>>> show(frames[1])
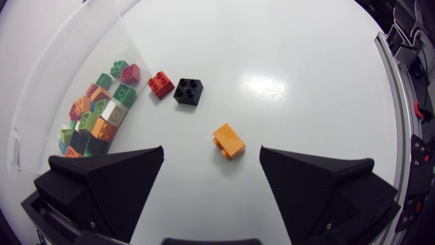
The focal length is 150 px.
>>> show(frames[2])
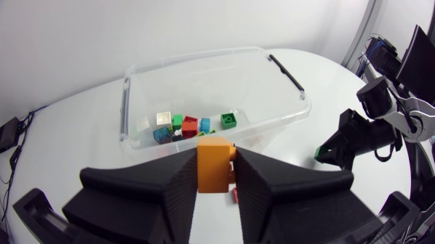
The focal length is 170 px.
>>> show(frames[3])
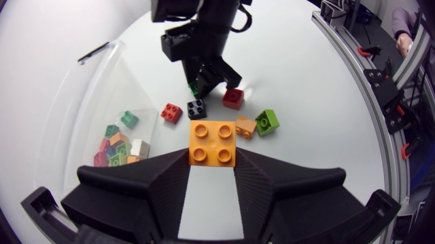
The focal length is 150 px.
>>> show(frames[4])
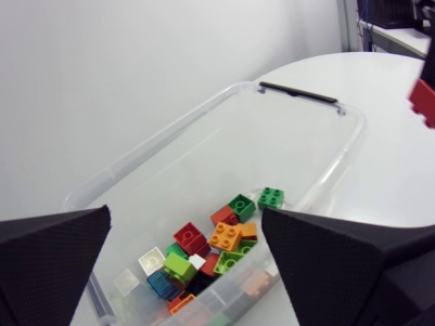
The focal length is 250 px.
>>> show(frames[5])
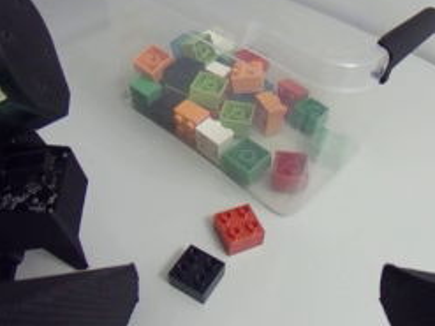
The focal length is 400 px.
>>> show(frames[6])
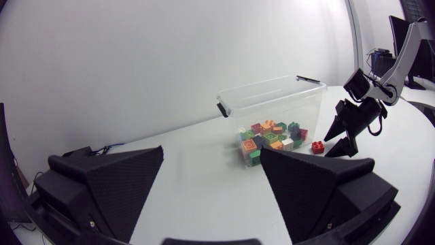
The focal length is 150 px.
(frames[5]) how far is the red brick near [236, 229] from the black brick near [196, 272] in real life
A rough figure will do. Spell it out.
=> Five centimetres
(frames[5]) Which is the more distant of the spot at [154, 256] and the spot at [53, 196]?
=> The spot at [154, 256]
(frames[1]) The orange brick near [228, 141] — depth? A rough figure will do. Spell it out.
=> Fifteen centimetres
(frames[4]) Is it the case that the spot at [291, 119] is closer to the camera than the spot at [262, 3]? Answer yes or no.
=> Yes
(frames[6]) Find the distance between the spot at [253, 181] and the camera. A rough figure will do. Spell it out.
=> Thirty-three centimetres
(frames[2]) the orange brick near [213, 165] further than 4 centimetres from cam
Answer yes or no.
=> Yes
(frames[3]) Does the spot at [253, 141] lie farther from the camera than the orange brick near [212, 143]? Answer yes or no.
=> Yes
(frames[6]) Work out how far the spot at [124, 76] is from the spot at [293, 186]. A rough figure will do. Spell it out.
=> Seventy-one centimetres
